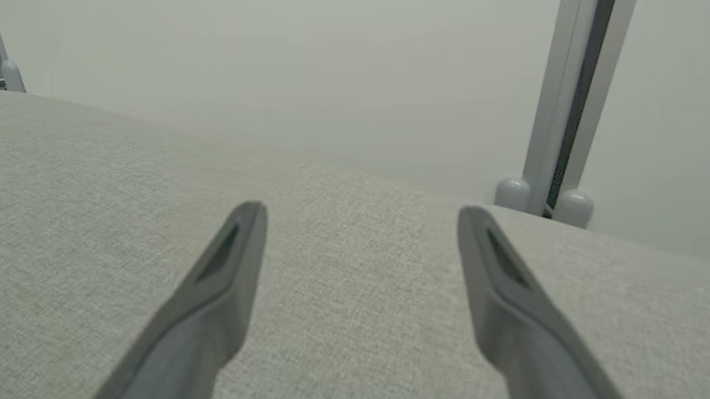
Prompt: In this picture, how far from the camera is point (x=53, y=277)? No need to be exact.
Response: It's roughly 9 in from the lens.

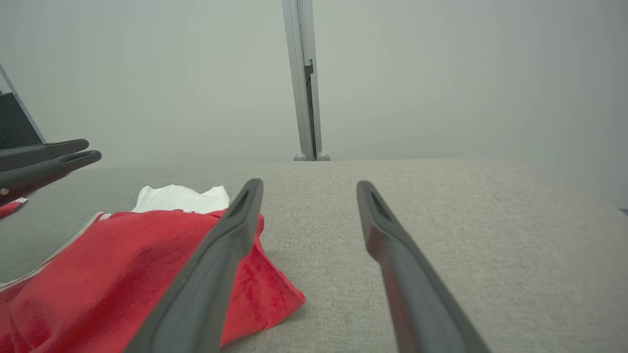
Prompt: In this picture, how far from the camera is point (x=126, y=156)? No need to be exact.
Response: It's roughly 32 in from the lens.

